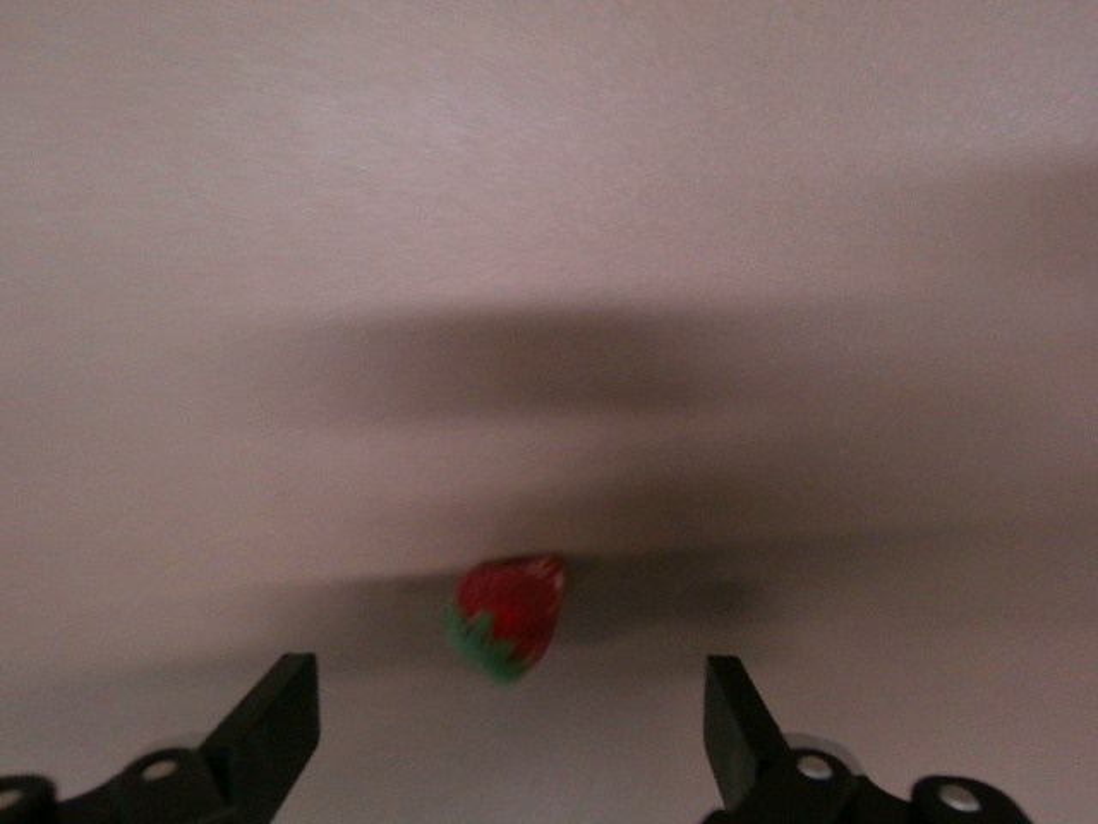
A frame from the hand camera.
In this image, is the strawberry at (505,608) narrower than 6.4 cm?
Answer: yes
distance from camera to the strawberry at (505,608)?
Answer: Depth: 170 mm.
